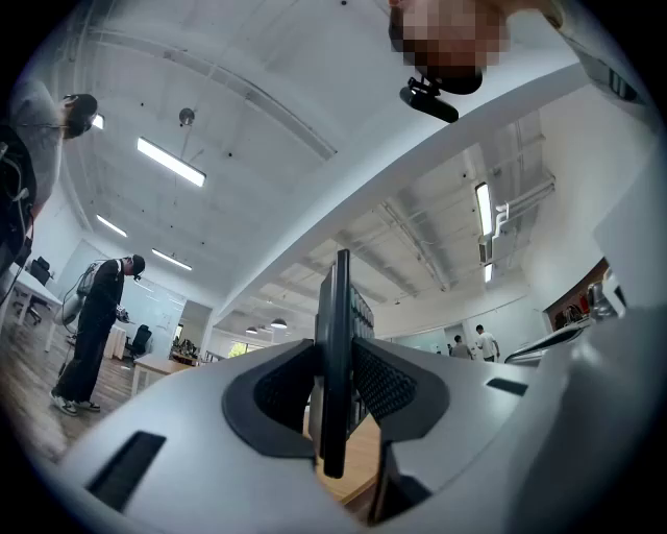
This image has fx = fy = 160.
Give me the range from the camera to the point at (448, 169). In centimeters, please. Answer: Close to 192.8 cm.
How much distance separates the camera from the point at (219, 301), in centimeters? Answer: Depth: 469.9 cm.
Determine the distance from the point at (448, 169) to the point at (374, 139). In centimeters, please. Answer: The distance is about 161.3 cm.
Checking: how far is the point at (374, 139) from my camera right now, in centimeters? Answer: That's 124.1 cm.
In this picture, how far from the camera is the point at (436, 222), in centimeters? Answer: 283.4 cm or so.
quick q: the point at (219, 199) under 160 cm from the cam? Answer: no
